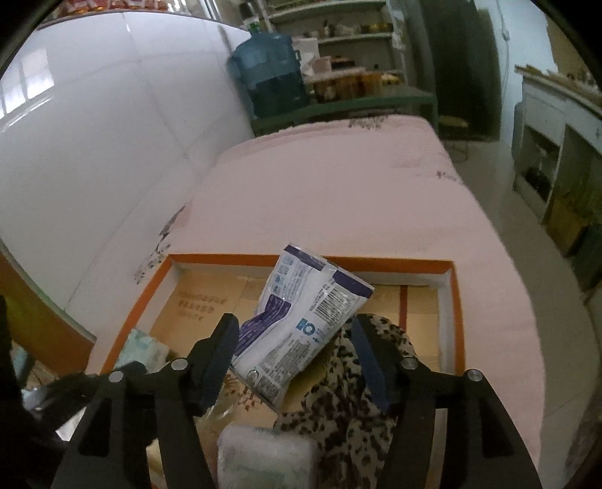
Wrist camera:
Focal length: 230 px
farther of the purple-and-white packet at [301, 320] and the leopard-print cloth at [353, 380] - the purple-and-white packet
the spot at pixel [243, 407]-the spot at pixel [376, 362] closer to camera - the spot at pixel [376, 362]
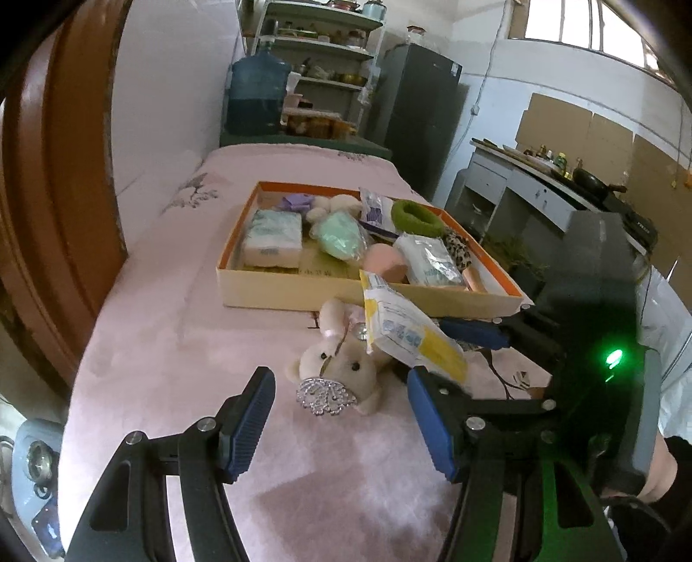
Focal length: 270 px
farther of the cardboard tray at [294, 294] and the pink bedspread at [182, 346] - the cardboard tray
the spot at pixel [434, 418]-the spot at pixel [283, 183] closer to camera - the spot at pixel [434, 418]
